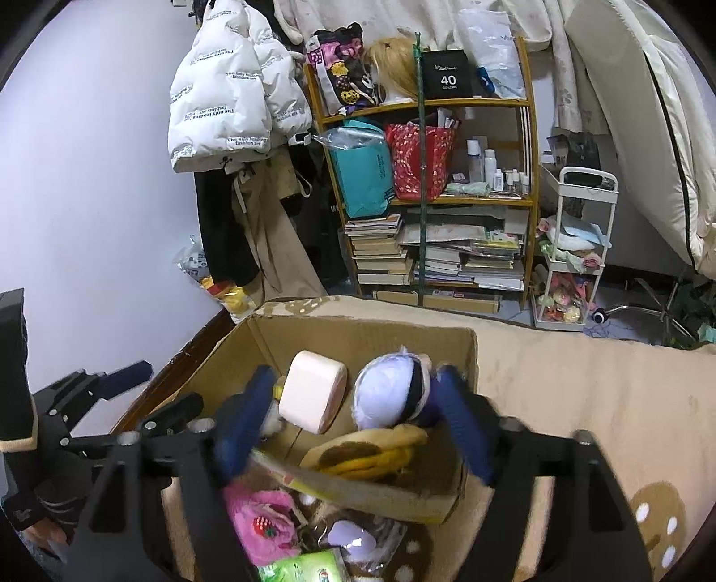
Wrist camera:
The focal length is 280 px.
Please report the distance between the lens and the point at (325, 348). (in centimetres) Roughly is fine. 28
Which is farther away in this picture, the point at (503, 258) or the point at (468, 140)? point at (503, 258)
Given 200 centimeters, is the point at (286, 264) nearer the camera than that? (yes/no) yes
